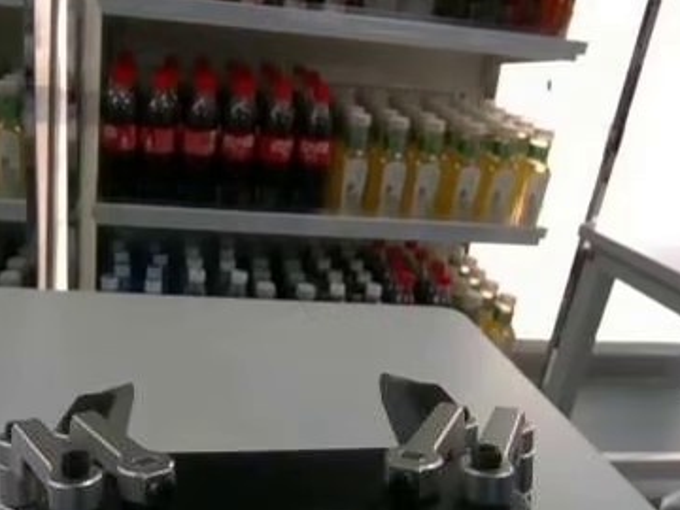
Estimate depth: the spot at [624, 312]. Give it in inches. 91.7 in
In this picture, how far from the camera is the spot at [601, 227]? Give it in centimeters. 115.1 cm
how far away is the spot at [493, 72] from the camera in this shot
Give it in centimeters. 155.6 cm
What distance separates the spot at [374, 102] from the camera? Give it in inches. 50.8 in
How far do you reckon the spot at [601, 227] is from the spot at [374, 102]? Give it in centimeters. 47.7 cm
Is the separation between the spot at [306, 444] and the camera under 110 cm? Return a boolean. true
